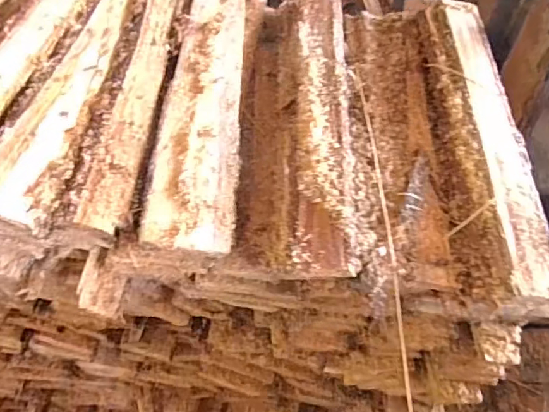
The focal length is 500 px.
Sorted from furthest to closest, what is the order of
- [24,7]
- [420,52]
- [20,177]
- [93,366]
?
[93,366]
[420,52]
[24,7]
[20,177]

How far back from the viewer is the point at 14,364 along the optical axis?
2.720 ft

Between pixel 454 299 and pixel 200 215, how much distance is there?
0.29 meters

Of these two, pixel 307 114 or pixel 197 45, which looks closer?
pixel 307 114

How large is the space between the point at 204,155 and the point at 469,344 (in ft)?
1.31

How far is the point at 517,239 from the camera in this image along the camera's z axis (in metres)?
0.53

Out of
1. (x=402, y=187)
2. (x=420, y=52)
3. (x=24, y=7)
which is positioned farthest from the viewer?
(x=420, y=52)

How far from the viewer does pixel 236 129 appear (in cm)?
63.2

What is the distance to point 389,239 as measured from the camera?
54.9 cm

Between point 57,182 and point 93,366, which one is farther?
point 93,366

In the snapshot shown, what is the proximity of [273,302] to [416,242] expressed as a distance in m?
0.18

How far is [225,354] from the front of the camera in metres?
0.71

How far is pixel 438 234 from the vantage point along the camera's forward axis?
563 millimetres

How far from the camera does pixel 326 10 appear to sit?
0.78 metres

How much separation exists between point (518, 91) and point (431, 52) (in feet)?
1.97

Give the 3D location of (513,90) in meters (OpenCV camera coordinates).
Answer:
(0.595, -0.286, 1.219)

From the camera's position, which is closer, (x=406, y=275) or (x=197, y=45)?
(x=406, y=275)

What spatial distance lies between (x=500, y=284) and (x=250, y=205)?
29.0 centimetres

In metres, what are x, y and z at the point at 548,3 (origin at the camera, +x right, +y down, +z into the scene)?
(0.602, -0.445, 1.071)

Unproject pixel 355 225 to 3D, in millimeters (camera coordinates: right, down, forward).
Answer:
(87, 21, 539)

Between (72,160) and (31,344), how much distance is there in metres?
0.34

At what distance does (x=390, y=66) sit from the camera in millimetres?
734

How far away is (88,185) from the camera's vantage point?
534 mm
